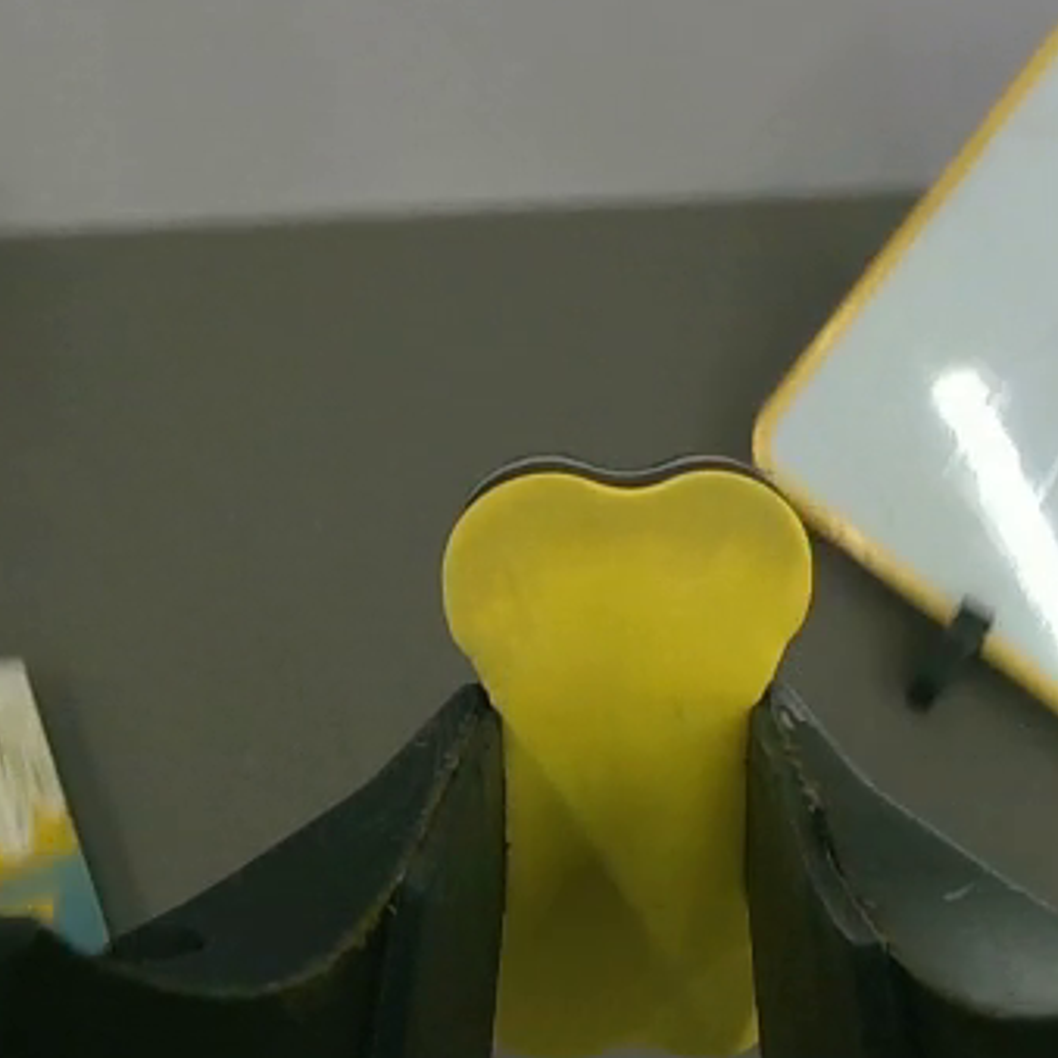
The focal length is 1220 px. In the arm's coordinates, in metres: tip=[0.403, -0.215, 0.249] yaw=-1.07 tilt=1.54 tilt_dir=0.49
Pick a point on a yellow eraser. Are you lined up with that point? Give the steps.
Yellow eraser: at (625, 603)
Where the gripper would land if lowered vertically: (626, 714)
Error right in the picture ≈ -0.004 m
Error up in the picture ≈ 0.000 m
Picture right, in the arm's axes = (cos(yaw), sin(yaw)) = (cos(-1.07), sin(-1.07)) = (0.480, -0.877)
Picture up, in the arm's axes = (-sin(yaw), cos(yaw)) = (0.877, 0.480)
Move = error right × picture right + error up × picture up = -0.004 × (0.480, -0.877) + 0.000 × (0.877, 0.480) = (-0.002, 0.004) m
New position = tip + move = (0.403, -0.215) + (-0.002, 0.004) = (0.401, -0.211) m
Length of the move = √((-0.002)² + 0.004²) = 0.004 m
Lined up (within 0.02 m)? 0.004 < 0.02, so yes
